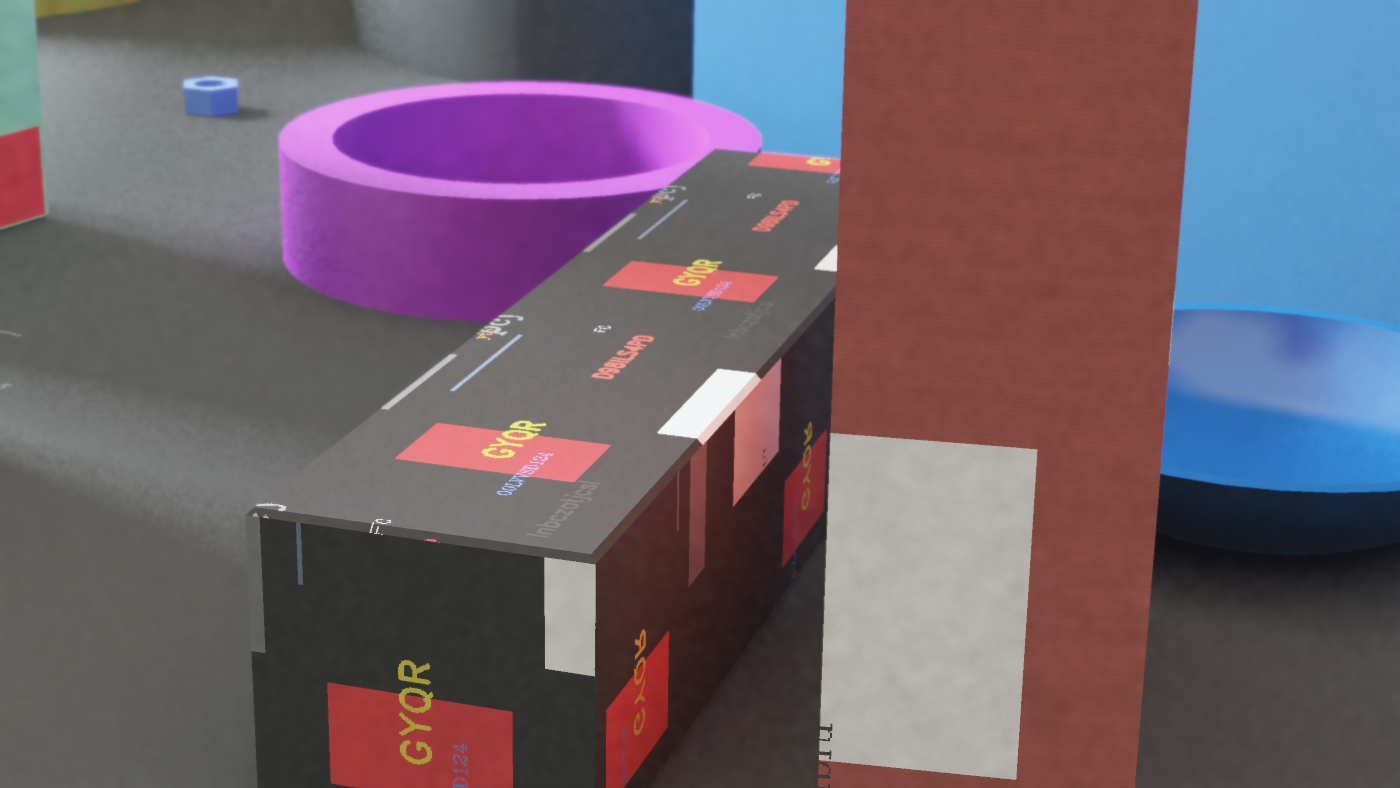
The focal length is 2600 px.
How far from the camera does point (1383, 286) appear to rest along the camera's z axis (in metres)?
0.456

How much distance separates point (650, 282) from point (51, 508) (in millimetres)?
99

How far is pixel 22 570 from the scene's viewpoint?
1.229 ft

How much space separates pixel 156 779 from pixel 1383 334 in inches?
8.64

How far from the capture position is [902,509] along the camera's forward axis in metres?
0.271

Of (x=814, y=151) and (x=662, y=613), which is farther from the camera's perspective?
(x=814, y=151)

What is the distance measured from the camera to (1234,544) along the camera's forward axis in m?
0.376

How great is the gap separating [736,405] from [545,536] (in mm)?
51

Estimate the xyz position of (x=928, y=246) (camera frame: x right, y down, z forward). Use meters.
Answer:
(0.023, -0.015, 0.261)

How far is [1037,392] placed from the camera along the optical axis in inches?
10.39

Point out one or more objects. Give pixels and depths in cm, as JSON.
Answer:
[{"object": "bowl", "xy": [1281, 429], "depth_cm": 42.6}, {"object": "nut", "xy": [211, 96], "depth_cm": 63.4}]

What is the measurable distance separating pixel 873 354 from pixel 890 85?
0.092 feet

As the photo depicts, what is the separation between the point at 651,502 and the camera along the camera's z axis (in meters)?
0.302

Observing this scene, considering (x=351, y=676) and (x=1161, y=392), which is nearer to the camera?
(x=1161, y=392)

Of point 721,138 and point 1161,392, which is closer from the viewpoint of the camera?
point 1161,392

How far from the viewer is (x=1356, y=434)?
42.3cm

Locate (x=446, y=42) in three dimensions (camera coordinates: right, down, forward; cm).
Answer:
(-6.6, -9.2, 67.7)

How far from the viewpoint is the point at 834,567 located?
0.274m
